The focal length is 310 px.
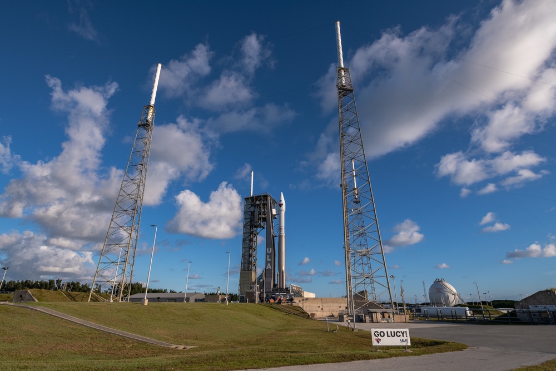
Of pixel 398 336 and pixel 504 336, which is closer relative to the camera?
pixel 398 336

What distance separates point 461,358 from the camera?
581 inches

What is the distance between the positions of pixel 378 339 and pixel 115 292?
44.4 metres

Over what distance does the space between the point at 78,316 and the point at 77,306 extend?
3.74 metres

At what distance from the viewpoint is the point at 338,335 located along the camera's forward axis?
27.4 meters

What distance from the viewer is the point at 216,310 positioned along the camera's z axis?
3925cm

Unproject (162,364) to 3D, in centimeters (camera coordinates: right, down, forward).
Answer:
(-455, 707, 1213)

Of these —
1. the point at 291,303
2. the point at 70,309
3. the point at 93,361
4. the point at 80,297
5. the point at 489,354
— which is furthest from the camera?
the point at 291,303

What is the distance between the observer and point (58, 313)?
910 inches

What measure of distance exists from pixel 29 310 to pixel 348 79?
177 feet

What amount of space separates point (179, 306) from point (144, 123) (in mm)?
32720

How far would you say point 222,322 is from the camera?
3334 centimetres

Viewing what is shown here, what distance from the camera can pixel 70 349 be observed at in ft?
55.0

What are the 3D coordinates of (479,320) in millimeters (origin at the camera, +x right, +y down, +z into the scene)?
(29796, 19974, 45438)

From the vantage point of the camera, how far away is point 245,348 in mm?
18891

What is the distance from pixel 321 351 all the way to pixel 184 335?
41.7 feet

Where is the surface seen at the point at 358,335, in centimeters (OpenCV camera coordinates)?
(734, 1367, 2809)

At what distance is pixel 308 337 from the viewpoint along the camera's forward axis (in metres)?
25.2

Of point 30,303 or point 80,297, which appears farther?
point 80,297

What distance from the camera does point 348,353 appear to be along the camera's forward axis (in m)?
15.9

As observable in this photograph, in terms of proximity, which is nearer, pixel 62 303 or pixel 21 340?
pixel 21 340

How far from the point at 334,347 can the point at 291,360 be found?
25.8 feet

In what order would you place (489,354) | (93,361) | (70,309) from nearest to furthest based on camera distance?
1. (93,361)
2. (489,354)
3. (70,309)
